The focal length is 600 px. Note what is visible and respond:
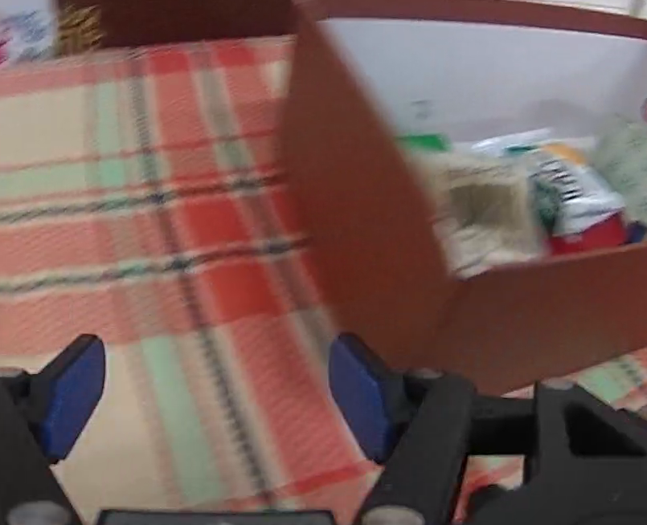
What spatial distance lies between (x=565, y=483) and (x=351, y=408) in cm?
5.6

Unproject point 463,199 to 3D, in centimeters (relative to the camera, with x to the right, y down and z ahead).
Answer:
(6.8, -2.9, 28.5)

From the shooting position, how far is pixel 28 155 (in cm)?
32.6

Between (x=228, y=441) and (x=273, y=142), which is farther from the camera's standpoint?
(x=273, y=142)

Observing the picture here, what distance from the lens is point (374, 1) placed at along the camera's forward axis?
0.295 meters

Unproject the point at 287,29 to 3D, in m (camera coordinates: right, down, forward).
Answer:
(-0.027, -0.198, 0.485)

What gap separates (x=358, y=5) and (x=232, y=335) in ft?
0.586

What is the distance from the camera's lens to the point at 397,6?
0.302m

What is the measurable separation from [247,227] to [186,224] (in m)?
0.032

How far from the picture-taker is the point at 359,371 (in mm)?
118

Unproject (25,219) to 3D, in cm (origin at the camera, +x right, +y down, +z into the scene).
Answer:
(-15.9, -2.1, 29.3)

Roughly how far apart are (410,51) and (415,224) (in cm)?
16.9

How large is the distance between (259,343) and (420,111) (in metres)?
0.182

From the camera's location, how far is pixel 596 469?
0.238 feet

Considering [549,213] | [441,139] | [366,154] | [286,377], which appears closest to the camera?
[366,154]

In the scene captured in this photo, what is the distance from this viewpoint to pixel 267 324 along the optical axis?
0.905 feet

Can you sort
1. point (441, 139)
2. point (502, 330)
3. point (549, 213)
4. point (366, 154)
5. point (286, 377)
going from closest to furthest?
1. point (502, 330)
2. point (366, 154)
3. point (286, 377)
4. point (549, 213)
5. point (441, 139)

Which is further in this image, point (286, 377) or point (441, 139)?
point (441, 139)

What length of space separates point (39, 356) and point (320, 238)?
14.3cm

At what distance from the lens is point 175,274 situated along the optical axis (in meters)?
0.287

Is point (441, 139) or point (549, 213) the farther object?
point (441, 139)

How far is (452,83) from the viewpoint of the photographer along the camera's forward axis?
353 millimetres

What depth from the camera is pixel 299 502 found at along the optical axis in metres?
0.219
